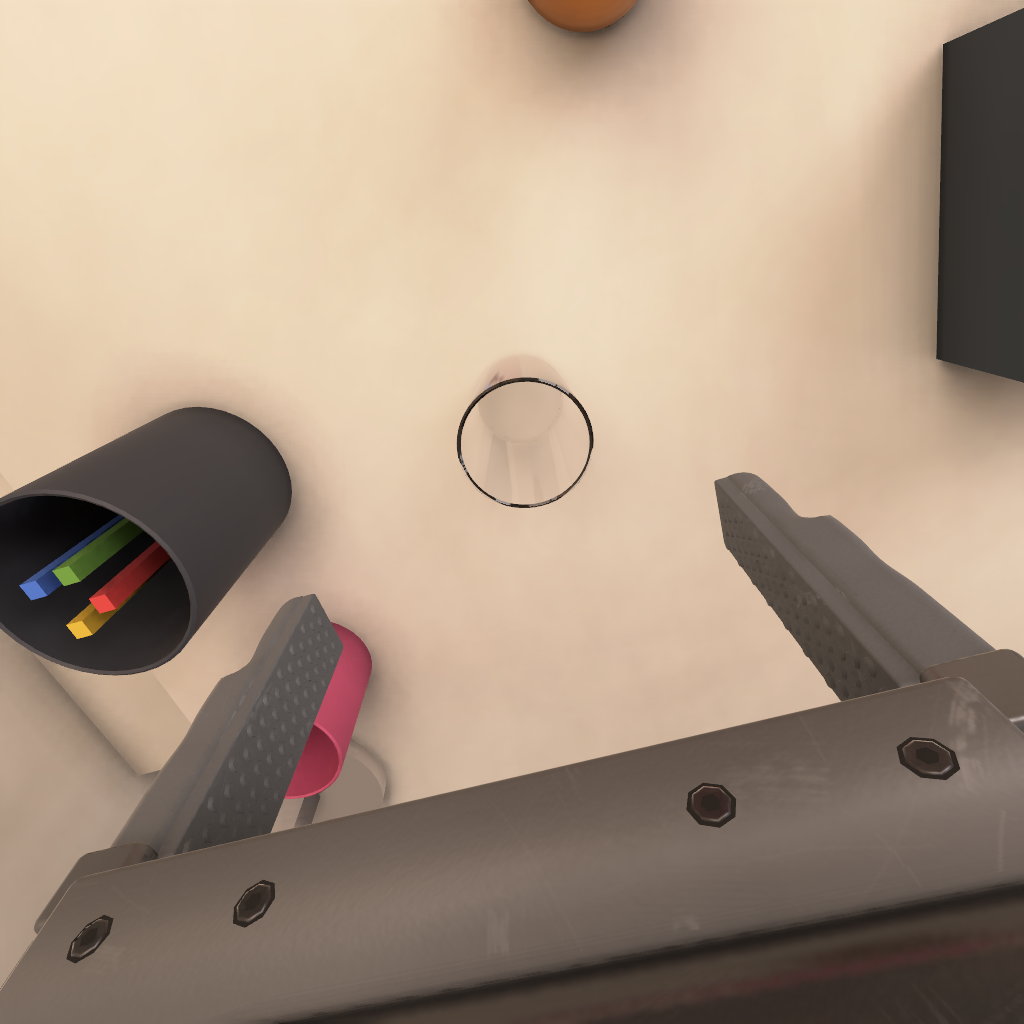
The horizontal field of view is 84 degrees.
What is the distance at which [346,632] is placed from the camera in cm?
42.3

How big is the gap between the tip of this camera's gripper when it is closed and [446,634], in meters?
0.292

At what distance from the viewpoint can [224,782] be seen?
104mm

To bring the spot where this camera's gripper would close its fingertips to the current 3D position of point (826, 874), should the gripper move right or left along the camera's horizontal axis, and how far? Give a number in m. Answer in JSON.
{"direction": "right", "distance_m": 0.025}

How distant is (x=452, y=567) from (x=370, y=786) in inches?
8.77

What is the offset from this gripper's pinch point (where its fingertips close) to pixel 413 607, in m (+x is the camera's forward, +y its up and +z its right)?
(0.265, -0.056, -0.075)

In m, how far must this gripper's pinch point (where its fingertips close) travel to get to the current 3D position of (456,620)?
0.282

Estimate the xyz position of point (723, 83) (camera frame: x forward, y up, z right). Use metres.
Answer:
(0.283, 0.216, 0.107)

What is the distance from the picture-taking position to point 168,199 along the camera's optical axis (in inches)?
11.89

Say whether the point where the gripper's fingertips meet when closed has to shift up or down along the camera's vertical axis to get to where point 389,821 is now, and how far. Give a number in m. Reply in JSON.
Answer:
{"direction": "down", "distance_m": 0.021}

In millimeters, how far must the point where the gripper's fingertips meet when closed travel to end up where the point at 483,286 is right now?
224

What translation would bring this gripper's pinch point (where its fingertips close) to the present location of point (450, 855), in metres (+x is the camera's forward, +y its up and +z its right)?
(-0.094, -0.021, -0.008)

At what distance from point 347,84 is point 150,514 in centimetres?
23.1

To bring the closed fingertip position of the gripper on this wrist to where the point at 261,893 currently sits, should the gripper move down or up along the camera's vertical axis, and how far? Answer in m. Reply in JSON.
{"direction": "down", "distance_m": 0.027}

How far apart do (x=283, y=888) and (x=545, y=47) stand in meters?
0.347

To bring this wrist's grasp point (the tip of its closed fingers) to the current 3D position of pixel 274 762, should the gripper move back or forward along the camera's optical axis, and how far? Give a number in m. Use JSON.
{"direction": "back", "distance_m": 0.036}

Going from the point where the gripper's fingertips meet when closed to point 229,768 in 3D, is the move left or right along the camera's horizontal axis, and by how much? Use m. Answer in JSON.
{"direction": "left", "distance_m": 0.054}

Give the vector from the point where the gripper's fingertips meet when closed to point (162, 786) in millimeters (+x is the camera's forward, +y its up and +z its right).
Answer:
(-51, -35, -65)

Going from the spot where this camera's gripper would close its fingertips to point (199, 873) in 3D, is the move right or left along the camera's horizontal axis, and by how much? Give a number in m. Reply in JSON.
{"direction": "left", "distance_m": 0.039}

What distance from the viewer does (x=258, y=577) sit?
0.405m
